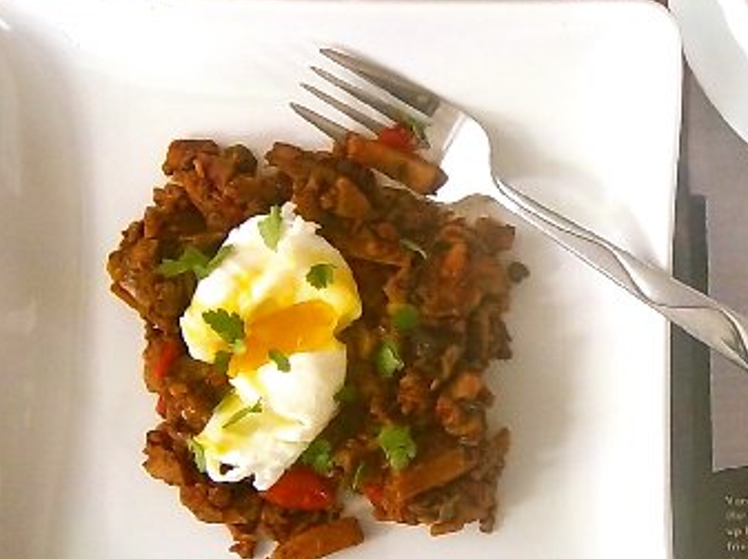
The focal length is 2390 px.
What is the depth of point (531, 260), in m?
0.778
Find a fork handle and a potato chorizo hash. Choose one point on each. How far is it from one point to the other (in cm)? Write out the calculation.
Fork handle: pixel (686, 309), depth ≈ 73.9 cm
Potato chorizo hash: pixel (387, 347), depth ≈ 76.4 cm
Difference in the image plane ≈ 9.3 cm
Depth difference = 76.4 - 73.9 = 2.5 cm
Straight-line distance = √(difference in the image plane² + depth difference²) = √(9.3² + 2.5²) = 9.6 cm
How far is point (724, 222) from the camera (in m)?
0.781
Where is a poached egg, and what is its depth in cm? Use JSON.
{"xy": [271, 344], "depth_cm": 74.9}
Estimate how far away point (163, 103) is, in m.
0.781
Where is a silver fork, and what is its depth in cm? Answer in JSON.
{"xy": [589, 247], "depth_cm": 74.9}
